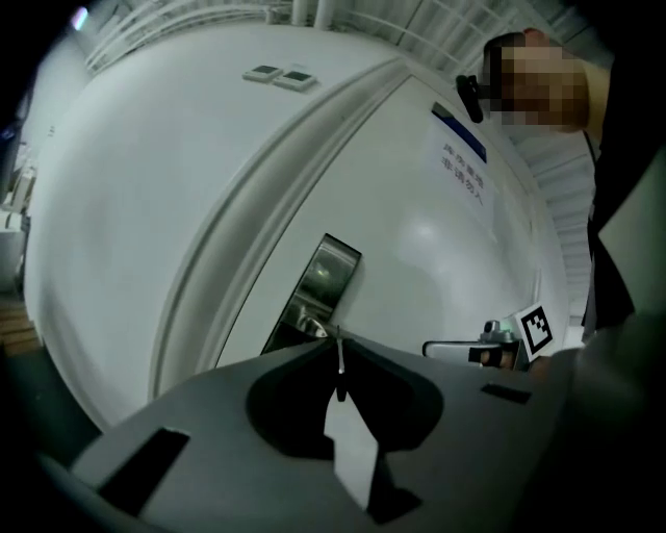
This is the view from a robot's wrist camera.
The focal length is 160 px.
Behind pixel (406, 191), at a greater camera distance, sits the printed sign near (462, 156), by 6.4 cm.
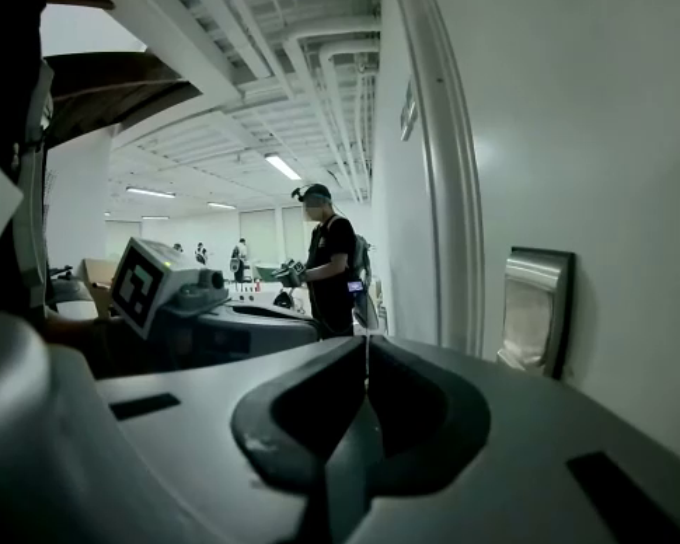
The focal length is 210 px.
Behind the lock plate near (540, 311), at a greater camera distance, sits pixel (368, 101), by 132.9 cm.
